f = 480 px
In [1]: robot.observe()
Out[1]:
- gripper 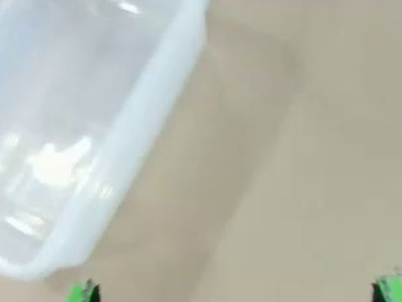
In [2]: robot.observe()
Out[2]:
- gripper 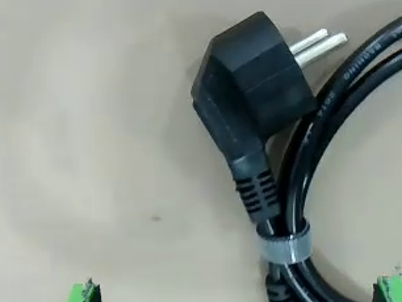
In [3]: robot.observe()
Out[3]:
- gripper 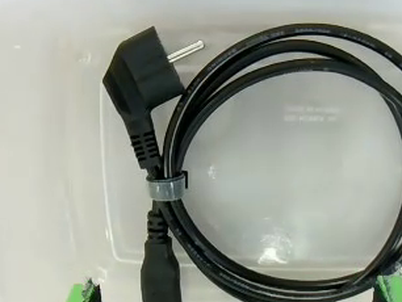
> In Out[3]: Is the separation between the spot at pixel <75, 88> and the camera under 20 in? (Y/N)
Y
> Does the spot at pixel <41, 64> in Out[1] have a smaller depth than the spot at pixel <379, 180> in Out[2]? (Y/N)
N
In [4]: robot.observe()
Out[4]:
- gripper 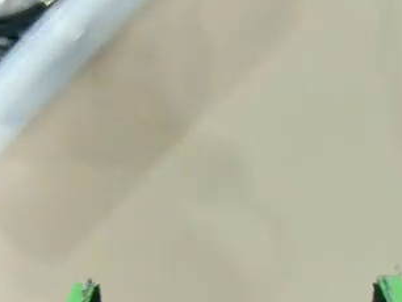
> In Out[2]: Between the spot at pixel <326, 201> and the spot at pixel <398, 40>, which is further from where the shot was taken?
the spot at pixel <326, 201>
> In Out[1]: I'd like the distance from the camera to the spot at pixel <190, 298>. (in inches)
17.3 in
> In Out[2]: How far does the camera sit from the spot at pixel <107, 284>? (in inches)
7.7 in
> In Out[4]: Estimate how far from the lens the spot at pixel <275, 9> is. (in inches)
15.8 in
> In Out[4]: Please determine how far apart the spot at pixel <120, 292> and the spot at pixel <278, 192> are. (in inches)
6.2 in
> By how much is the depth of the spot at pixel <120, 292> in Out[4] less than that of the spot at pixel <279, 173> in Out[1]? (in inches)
2.8 in
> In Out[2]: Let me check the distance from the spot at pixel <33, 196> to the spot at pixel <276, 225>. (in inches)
3.8 in
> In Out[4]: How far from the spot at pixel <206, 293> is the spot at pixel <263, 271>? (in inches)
2.0 in
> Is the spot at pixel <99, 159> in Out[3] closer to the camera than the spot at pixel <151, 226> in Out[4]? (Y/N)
Y
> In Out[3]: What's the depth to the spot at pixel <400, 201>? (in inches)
10.1 in
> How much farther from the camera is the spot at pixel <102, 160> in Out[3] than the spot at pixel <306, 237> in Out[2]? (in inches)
3.9 in
